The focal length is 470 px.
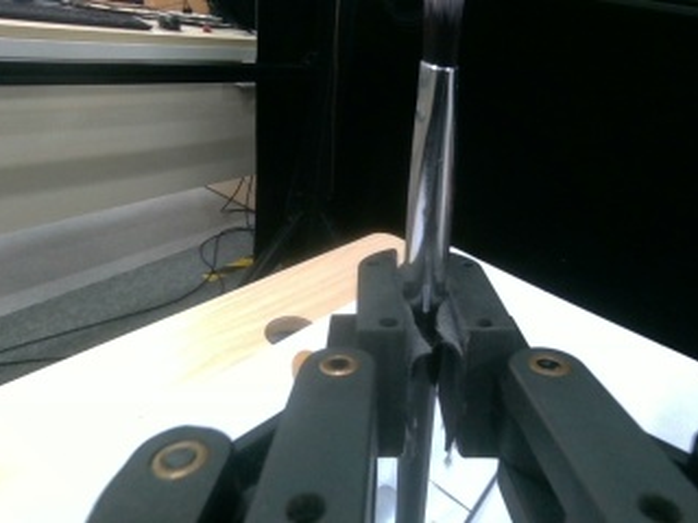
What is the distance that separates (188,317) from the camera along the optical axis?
427 millimetres

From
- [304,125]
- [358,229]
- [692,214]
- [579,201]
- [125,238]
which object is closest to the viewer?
[692,214]

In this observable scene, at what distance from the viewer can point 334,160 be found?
1.495 metres

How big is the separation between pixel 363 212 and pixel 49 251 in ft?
3.364

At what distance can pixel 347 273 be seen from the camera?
0.539 meters

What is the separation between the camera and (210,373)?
372 millimetres

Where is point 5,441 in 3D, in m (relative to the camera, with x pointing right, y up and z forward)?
(-0.212, -0.111, 0.299)

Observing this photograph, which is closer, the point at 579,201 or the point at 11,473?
the point at 11,473

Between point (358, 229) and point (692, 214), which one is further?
point (358, 229)

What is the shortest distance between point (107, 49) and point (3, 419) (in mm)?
1163

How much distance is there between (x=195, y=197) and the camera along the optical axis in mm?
2058

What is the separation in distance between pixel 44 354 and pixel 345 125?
105.1 centimetres

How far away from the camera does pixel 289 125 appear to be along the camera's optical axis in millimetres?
1365

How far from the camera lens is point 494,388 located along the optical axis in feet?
0.256

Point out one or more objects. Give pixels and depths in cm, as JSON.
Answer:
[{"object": "paintbrush", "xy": [430, 186], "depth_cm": 8.4}]

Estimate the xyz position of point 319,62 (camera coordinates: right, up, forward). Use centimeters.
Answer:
(-8.0, 55.3, 130.8)

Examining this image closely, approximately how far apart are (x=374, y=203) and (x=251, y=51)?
2.123ft

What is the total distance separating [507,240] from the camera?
124.6 centimetres
